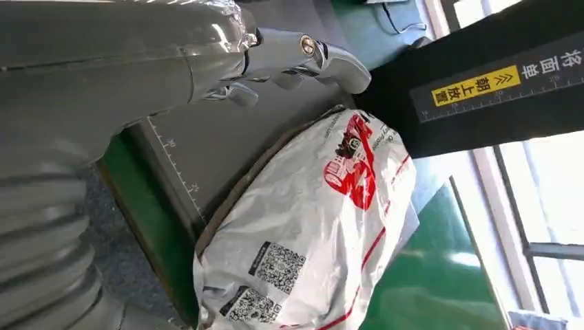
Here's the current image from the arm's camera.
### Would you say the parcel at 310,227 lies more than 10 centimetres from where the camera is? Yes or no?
Yes.

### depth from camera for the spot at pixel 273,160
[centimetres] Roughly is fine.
~32 centimetres.

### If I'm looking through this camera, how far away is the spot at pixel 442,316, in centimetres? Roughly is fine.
~61 centimetres.

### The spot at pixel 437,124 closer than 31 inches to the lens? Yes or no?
Yes.

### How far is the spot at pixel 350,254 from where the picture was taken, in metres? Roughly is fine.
~0.28 metres.

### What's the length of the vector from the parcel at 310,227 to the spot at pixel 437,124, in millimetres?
~236 millimetres.

